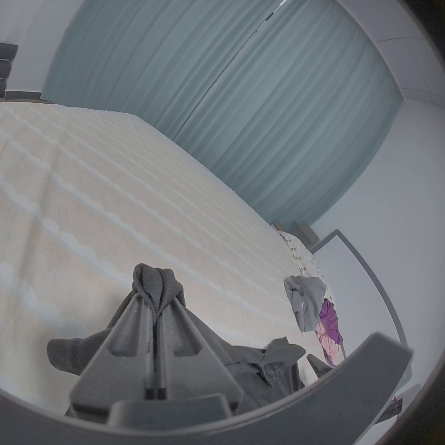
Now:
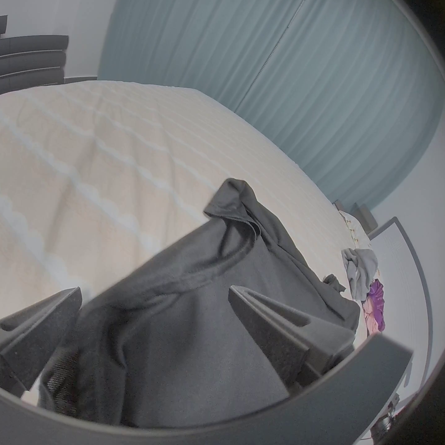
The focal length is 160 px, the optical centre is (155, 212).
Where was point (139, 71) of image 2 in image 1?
[83, 90]
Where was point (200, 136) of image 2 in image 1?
[107, 174]
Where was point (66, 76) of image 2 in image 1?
[8, 89]
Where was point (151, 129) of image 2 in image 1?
[31, 173]
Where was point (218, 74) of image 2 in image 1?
[161, 99]
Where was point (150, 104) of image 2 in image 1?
[56, 133]
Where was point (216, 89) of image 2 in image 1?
[157, 114]
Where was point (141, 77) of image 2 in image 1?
[84, 97]
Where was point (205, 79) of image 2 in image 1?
[147, 104]
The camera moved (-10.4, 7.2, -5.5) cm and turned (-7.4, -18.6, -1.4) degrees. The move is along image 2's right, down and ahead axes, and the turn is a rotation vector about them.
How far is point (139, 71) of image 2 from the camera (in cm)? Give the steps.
In image 1: (83, 90)
Lens distortion: too large to triangulate
Estimated depth ≈ 132.5 cm
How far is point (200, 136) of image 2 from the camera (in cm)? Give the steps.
In image 1: (107, 174)
Lens distortion: too large to triangulate
Estimated depth ≈ 36.9 cm
